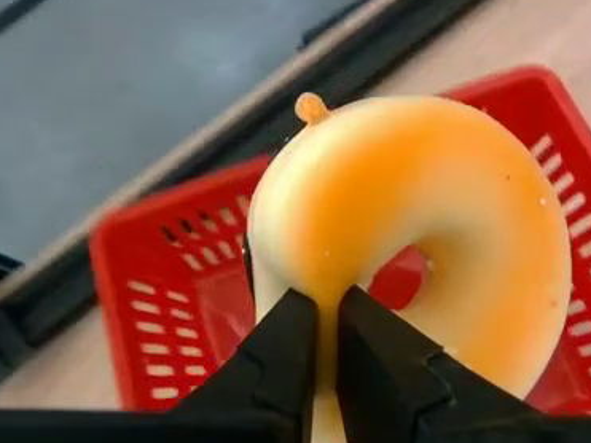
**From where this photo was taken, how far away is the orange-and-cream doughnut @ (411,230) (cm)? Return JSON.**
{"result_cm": 11.4}

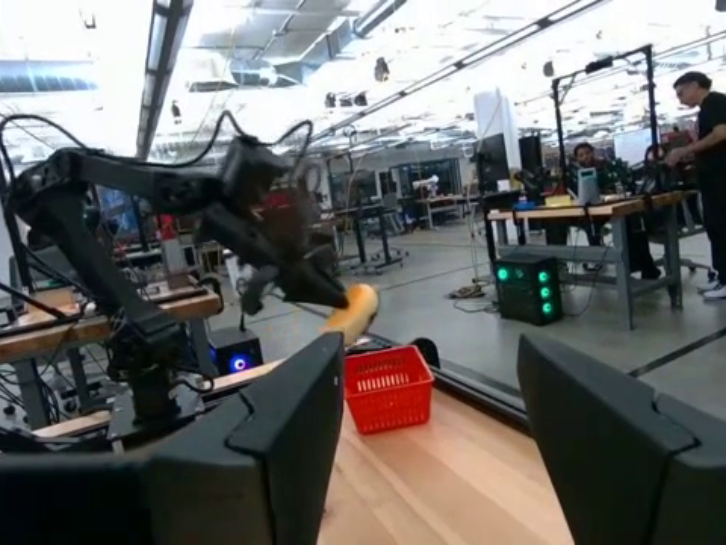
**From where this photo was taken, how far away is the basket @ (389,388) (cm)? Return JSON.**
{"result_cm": 58.4}

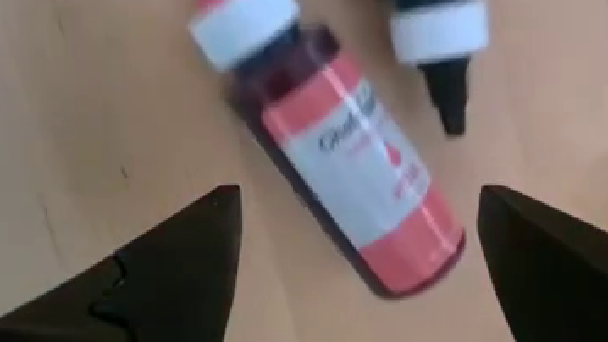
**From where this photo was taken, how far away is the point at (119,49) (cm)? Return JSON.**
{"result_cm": 14.9}

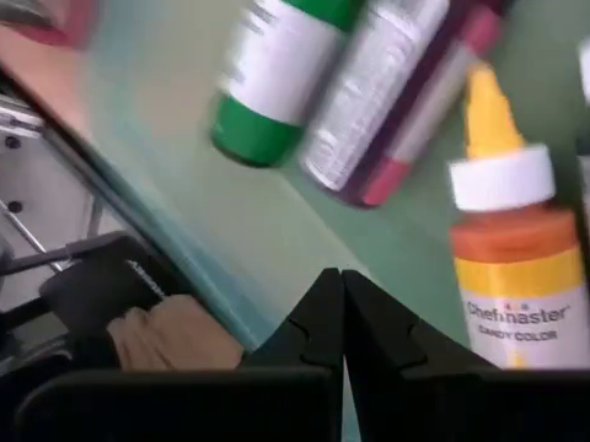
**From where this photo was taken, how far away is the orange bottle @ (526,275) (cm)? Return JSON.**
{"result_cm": 10.5}

